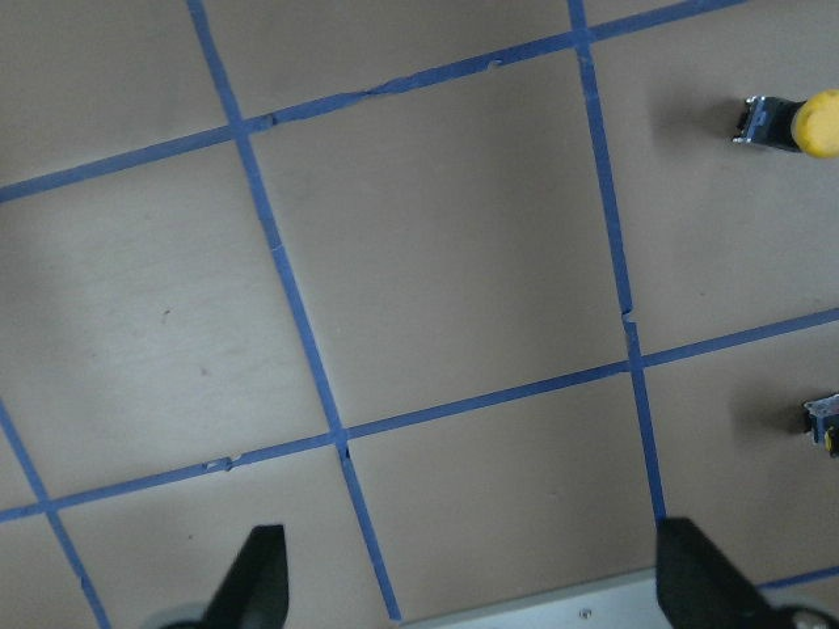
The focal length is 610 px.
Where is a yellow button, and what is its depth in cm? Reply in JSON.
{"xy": [817, 118], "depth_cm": 34.4}
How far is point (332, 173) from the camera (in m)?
0.420
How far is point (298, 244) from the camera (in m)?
0.434
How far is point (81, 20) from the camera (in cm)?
38.9
